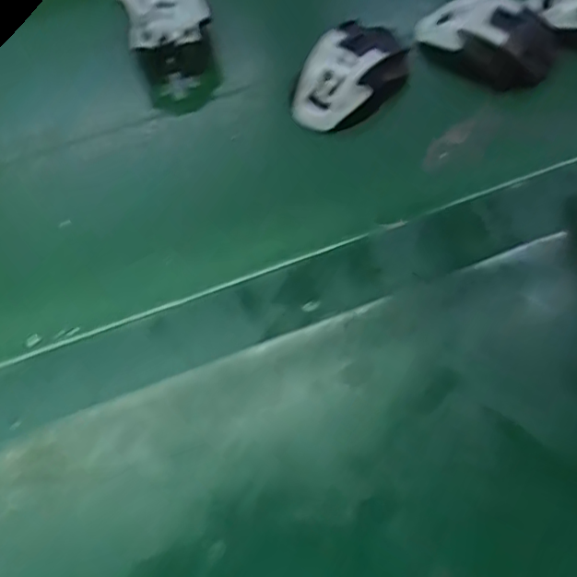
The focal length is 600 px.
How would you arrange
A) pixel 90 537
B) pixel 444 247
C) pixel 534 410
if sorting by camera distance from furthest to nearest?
pixel 444 247
pixel 534 410
pixel 90 537

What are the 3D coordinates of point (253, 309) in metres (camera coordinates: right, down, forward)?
(-0.025, 0.015, 0.421)

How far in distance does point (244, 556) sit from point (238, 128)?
1.045 feet

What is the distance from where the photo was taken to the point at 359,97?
0.474m

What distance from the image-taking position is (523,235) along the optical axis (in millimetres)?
442

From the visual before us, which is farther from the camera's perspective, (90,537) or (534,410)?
(534,410)

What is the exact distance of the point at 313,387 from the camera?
0.395 metres

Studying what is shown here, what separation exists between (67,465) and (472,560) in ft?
0.835

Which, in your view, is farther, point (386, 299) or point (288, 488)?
point (386, 299)

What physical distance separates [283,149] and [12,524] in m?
0.329

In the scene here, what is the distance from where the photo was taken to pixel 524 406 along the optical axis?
40.0 centimetres

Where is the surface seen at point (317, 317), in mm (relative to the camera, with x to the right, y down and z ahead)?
(20, 20, 420)

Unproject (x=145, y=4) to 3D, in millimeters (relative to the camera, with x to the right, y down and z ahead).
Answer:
(-130, -257, 540)

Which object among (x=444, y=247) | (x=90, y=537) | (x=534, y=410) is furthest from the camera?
(x=444, y=247)

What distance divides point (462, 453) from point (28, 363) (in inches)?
11.45

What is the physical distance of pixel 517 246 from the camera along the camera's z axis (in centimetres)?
43.9

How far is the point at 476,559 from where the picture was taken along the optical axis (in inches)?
13.91

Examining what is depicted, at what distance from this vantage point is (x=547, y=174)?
0.448 metres

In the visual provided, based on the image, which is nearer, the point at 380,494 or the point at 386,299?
the point at 380,494

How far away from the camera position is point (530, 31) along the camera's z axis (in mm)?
488

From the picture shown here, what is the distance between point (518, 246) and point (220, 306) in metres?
0.222

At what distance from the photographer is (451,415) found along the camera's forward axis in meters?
0.386

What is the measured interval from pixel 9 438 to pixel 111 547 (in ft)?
0.321
